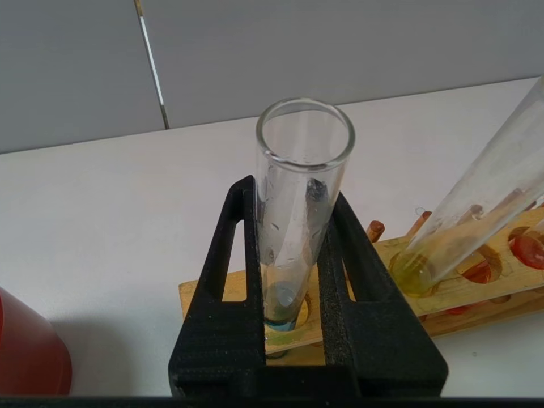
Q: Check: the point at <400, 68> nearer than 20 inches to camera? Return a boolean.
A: true
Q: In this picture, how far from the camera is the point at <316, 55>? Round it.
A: 12 inches
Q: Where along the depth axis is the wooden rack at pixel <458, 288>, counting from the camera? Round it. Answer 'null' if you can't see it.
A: 6 inches
